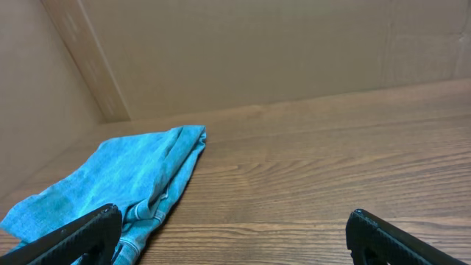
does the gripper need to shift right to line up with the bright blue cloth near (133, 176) no
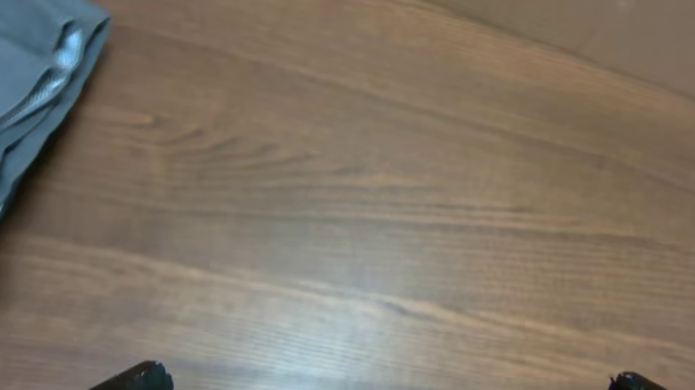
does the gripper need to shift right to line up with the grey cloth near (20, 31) no
